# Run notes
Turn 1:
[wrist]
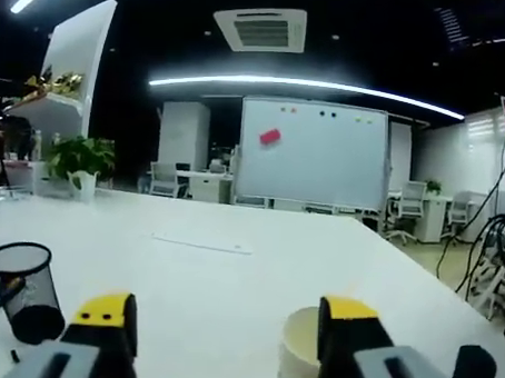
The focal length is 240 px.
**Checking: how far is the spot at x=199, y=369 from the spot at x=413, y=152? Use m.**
~6.74 metres

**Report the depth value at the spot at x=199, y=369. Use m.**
~0.18 metres

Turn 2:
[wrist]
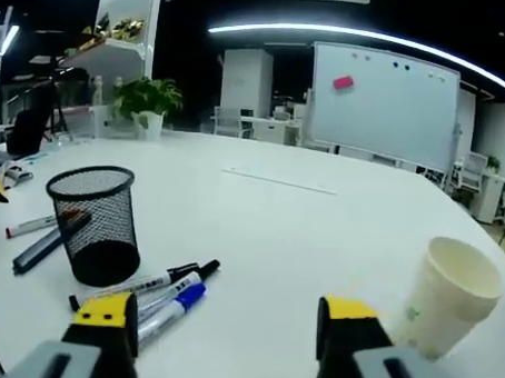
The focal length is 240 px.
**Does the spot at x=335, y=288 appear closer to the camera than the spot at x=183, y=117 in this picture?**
Yes

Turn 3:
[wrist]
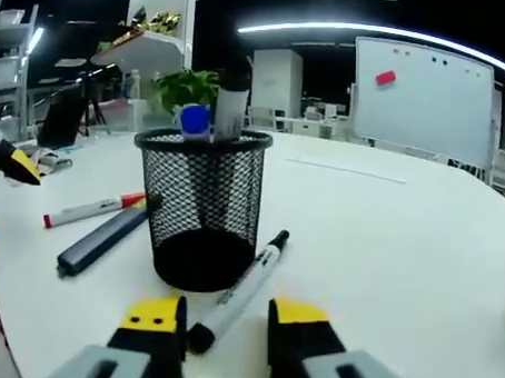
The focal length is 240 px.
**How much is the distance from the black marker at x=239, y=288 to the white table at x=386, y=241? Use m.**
~0.17 metres

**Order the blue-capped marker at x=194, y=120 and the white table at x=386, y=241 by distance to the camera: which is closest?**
The blue-capped marker

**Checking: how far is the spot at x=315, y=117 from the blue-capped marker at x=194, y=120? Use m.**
~5.80 metres

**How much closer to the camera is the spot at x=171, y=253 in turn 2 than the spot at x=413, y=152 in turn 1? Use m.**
4.92 metres

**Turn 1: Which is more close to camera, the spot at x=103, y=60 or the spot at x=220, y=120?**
The spot at x=103, y=60

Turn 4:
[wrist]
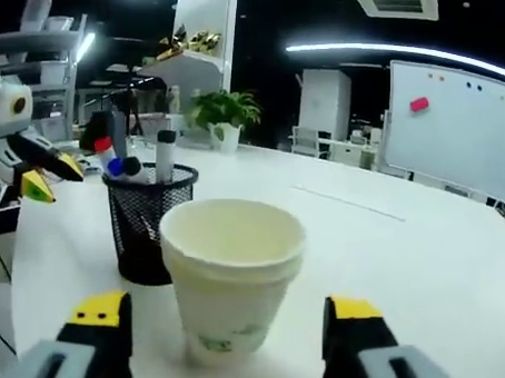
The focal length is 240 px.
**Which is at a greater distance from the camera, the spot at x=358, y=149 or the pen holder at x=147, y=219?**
The spot at x=358, y=149

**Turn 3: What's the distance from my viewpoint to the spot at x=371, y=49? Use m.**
~1.01 metres

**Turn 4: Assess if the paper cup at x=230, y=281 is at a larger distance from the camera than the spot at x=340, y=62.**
No

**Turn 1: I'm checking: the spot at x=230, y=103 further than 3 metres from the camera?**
Yes

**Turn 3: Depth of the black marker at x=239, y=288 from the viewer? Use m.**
~0.13 metres

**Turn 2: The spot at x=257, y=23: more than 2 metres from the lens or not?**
Yes

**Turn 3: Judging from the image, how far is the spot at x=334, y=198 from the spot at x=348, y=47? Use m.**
~5.87 metres

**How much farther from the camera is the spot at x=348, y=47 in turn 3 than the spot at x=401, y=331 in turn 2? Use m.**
4.42 metres

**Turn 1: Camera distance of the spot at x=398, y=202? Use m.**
~3.11 metres

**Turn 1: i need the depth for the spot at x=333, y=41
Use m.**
~2.46 metres

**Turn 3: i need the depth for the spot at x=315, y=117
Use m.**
~5.42 metres

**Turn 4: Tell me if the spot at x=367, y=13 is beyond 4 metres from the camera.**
No

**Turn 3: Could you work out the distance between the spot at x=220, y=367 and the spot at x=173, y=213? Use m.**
~0.09 metres

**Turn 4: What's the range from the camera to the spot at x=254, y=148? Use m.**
~1.36 metres

